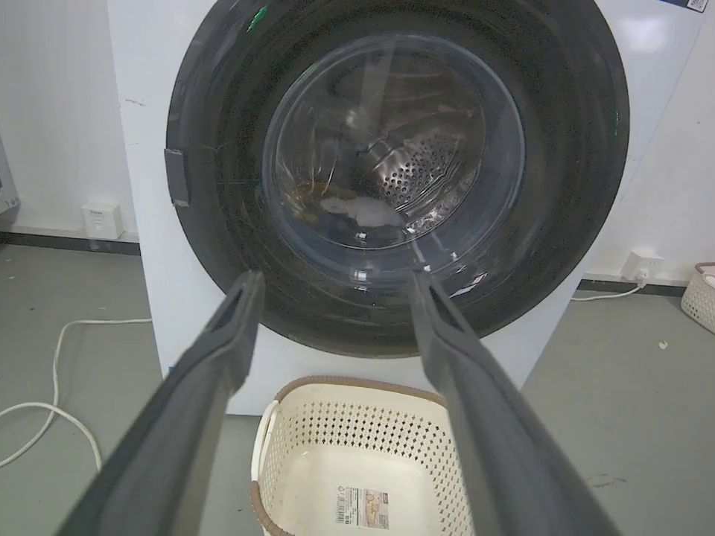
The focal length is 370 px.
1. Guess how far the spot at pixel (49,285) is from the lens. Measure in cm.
Close to 90.9 centimeters.
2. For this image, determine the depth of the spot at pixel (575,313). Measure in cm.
111.5 centimeters.
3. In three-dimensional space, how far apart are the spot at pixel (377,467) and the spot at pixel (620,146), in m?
My estimate is 0.579 meters.
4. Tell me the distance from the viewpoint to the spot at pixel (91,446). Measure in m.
0.580 meters.
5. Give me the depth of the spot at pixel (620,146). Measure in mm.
Roughly 372 millimeters.
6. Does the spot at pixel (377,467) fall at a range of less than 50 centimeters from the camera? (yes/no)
no
